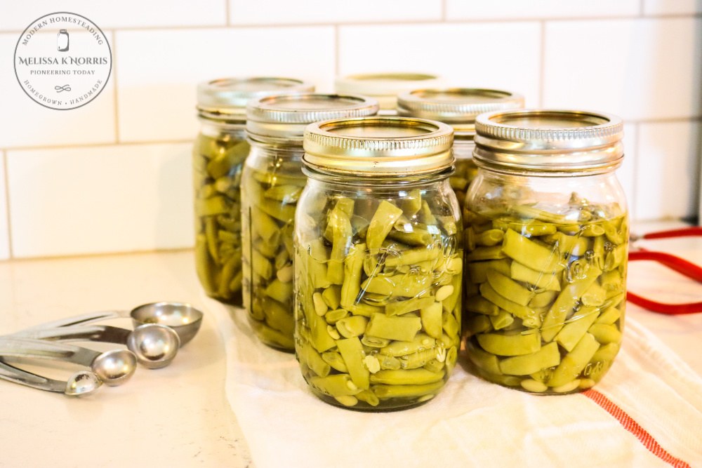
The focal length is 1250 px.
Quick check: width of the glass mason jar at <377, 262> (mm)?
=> About 79 mm.
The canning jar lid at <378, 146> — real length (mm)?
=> About 69 mm.
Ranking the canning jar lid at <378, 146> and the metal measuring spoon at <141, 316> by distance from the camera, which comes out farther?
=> The metal measuring spoon.
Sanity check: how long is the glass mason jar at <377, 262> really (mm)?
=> About 139 mm.
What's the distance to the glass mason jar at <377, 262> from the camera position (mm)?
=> About 583 mm.
